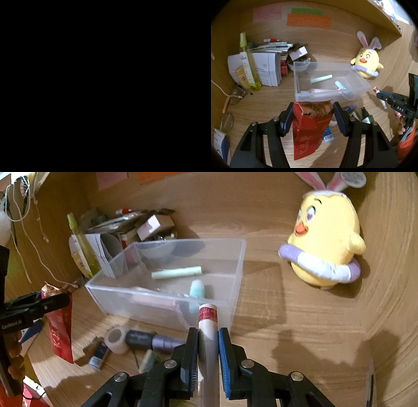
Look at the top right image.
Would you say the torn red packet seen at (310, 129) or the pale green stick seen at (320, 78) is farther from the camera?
pale green stick

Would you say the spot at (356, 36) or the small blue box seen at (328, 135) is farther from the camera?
spot at (356, 36)

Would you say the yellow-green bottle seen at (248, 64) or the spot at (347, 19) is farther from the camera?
spot at (347, 19)

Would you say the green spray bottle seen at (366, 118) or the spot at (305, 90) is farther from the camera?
spot at (305, 90)

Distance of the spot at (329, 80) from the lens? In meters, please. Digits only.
0.349

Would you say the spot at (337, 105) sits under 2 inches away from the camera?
No.

